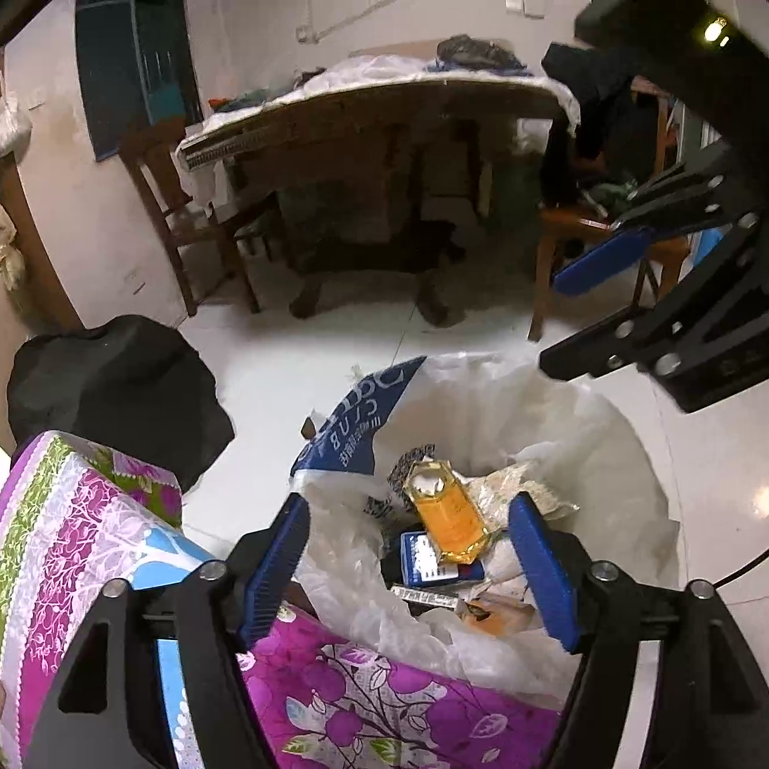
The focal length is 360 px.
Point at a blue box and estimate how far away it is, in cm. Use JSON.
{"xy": [429, 556], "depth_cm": 29.1}
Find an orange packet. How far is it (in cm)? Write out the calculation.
Location: (449, 521)
Edges: (422, 523), (471, 497)
Size in the image = √((471 − 422)² + (523 − 497)²) = 55 px
True size ≈ 4.5 cm
Distance from the camera = focal length × true size ÷ size in the image = 360 × 4.5 ÷ 55 = 29.5 cm
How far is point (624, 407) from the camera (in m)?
0.821
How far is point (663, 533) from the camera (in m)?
0.149
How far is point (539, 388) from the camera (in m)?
0.273
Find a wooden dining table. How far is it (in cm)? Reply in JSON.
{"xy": [387, 119], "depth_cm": 47.4}
